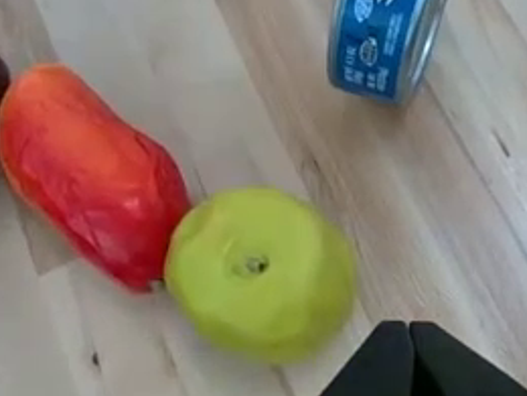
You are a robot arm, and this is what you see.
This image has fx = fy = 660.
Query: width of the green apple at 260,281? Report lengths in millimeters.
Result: 72 mm.
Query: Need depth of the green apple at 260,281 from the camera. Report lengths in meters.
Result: 0.240 m.
